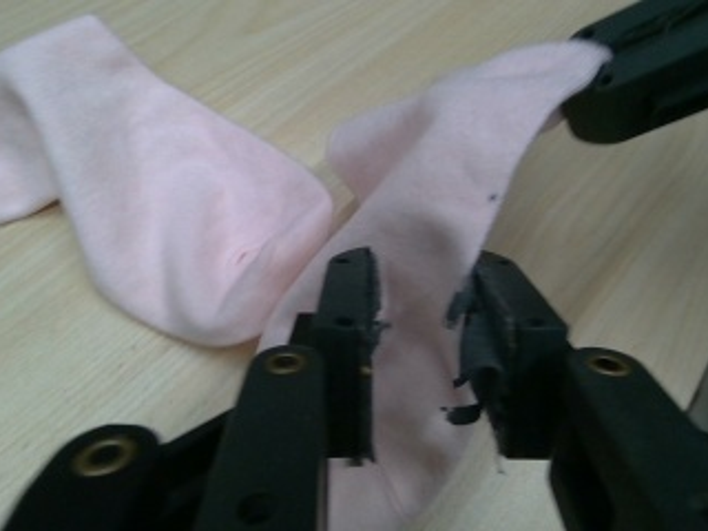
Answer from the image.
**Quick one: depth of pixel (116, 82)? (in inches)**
That's 7.0 in.

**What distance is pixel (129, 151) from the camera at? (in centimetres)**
It's about 17.4 cm away.

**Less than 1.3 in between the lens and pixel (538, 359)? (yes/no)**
no

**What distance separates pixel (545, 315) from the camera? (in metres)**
The camera is 0.078 m from pixel (545, 315).

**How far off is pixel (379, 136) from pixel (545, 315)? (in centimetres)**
About 7.6 cm, straight-line.

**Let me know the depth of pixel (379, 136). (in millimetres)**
The depth is 134 mm.

